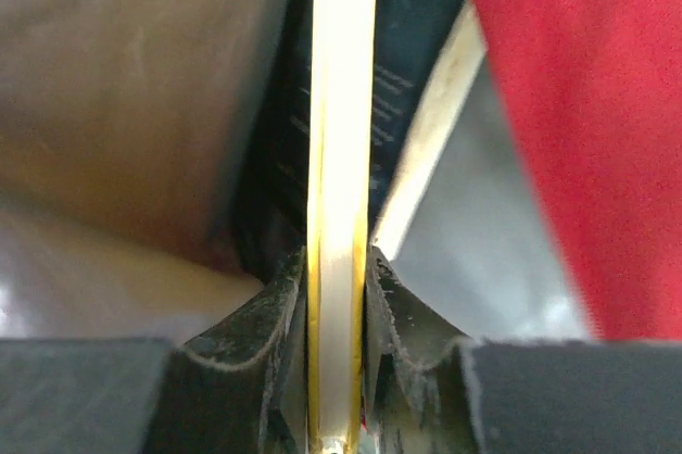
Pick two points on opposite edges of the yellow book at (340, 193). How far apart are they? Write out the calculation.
True size ≈ 1.4 cm
Endpoints: (308, 192), (369, 194)
Size in the image = √((369 − 308)² + (194 − 192)²) = 61 px
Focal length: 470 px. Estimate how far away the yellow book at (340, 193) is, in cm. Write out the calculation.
Distance from the camera = focal length × true size / size in the image = 470 × 1.4 / 61 = 10.8 cm
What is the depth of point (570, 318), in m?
0.256
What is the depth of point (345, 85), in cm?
10.1
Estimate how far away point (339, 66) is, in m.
0.100
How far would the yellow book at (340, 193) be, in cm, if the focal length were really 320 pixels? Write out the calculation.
Distance from the camera = focal length × true size / size in the image = 320 × 1.4 / 61 = 7.3 cm
